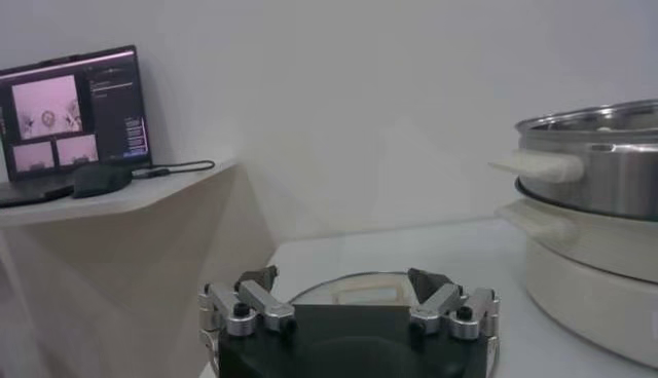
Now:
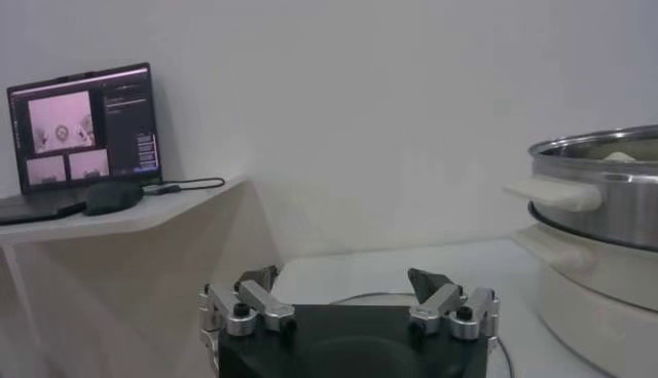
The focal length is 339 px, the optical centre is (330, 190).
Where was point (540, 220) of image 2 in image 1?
[526, 194]
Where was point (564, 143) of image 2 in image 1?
[552, 120]
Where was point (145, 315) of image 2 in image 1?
[140, 301]
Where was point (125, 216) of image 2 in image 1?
[114, 197]
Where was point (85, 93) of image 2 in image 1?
[71, 78]
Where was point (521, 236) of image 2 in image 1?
[507, 211]
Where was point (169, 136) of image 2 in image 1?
[158, 120]
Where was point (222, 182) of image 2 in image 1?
[212, 164]
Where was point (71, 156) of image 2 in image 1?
[58, 142]
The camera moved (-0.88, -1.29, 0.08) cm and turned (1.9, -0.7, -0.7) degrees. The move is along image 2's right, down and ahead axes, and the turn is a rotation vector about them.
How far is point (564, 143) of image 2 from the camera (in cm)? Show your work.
Same point in image 1: (552, 120)
Lens distortion: small
Without the rotation = (552, 120) rotated by (-1.9, 0.7, 0.7) degrees = (557, 134)
Parallax in y = 134 - 143 = -9 px, too small to triangulate
Depth by eye ~ 44.1 cm
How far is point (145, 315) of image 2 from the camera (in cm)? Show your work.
Same point in image 1: (140, 301)
Lens distortion: small
Without the rotation = (140, 301) rotated by (-1.9, 0.7, 0.7) degrees = (142, 310)
Parallax in y = 310 - 315 = -5 px, too small to triangulate
Depth by eye ~ 86.8 cm
